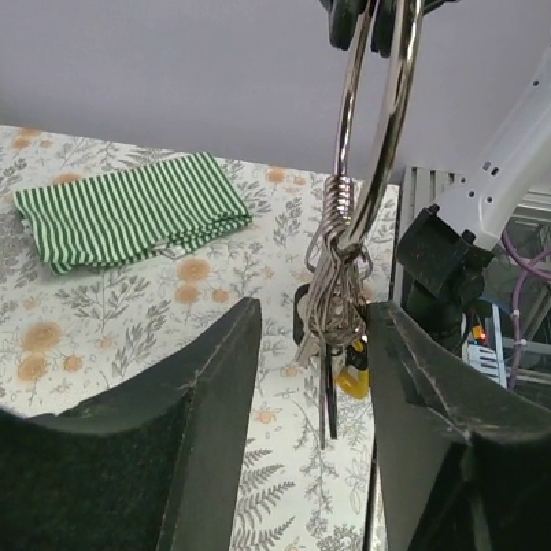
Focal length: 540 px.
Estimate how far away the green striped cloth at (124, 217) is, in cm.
67.4
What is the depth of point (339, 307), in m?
0.15
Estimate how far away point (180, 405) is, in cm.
7.4
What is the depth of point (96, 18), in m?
0.78
